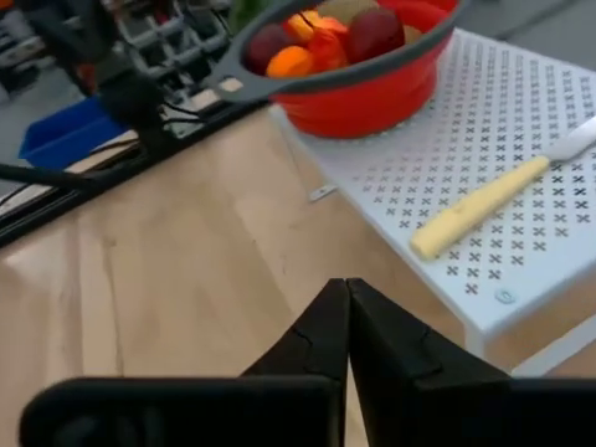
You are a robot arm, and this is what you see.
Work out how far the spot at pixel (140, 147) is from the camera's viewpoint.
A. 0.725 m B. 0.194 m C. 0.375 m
A
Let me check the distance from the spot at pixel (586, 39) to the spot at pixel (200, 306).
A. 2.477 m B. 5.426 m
A
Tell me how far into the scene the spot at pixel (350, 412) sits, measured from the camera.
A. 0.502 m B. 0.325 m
B
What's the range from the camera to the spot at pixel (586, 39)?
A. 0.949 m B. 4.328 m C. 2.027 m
C
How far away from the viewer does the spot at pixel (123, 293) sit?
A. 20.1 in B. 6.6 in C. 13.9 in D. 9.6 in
A
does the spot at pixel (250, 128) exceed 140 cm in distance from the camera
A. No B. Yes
A
